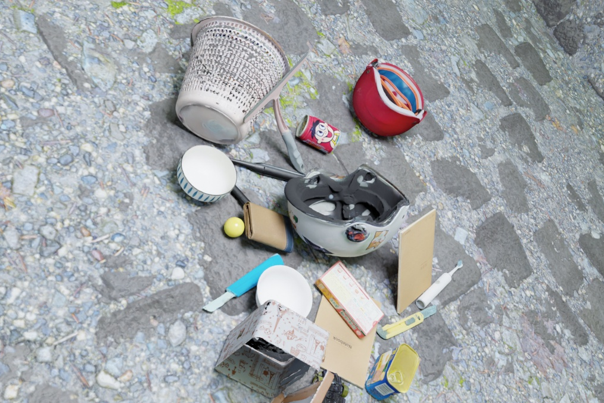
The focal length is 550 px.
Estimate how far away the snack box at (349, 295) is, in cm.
117.3
